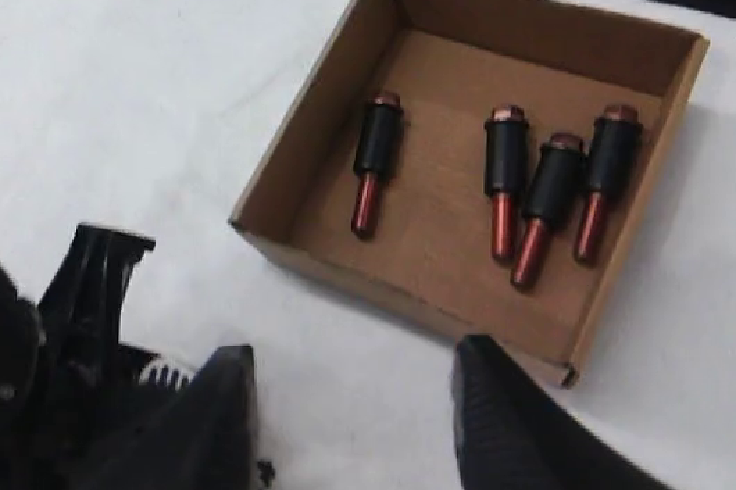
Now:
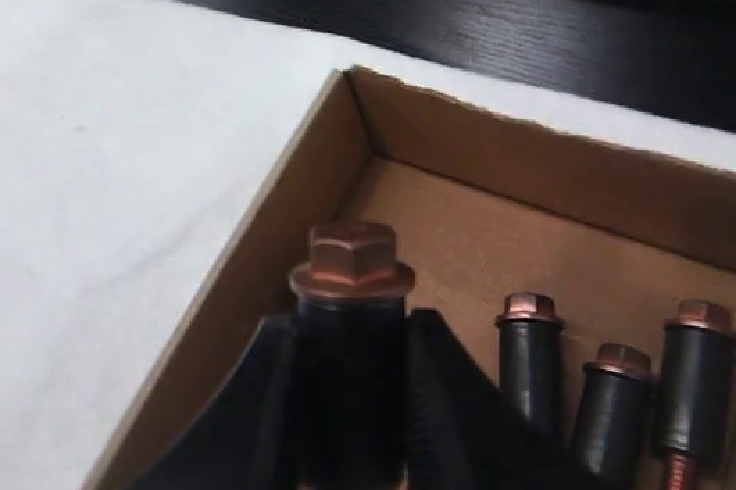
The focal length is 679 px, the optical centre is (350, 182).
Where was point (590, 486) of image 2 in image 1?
on the gripper
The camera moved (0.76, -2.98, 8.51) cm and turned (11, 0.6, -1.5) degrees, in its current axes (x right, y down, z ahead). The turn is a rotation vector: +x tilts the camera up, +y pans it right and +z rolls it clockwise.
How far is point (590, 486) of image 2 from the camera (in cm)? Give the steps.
Match in image 1: it moves with the camera, so can't triangulate
Estimated depth: about 7.3 cm
